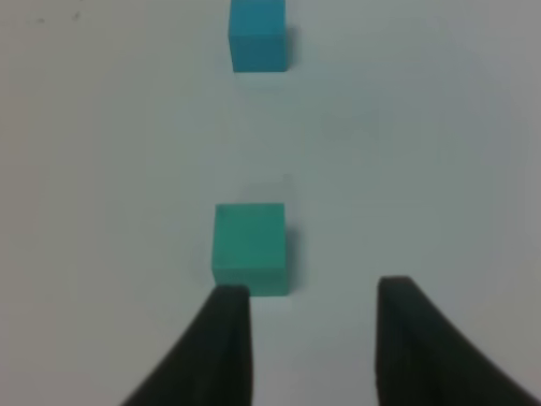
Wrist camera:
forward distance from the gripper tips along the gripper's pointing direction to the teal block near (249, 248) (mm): 207
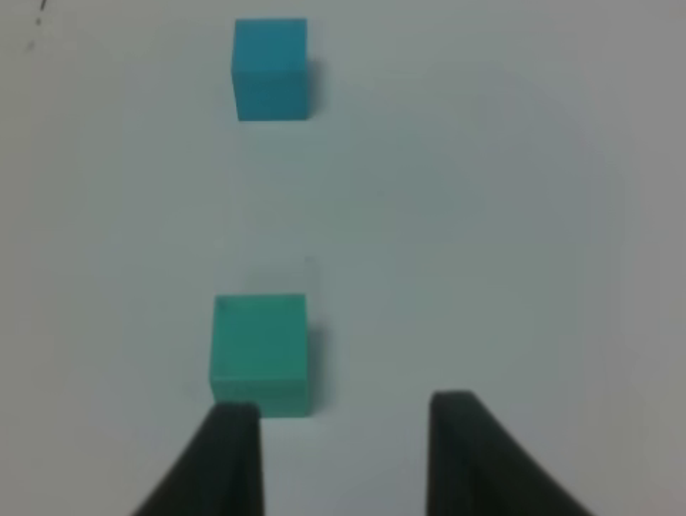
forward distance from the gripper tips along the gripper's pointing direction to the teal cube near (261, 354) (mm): 207
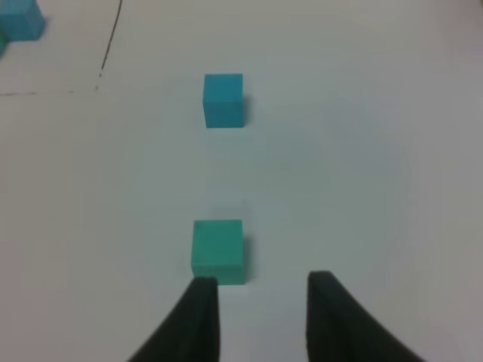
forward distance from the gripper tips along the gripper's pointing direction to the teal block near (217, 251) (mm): 207
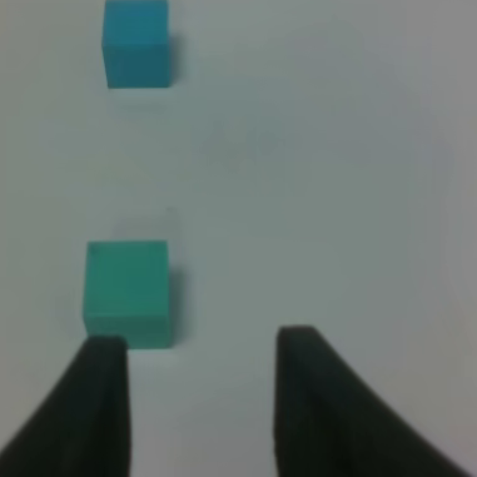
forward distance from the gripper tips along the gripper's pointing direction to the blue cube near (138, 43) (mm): 350
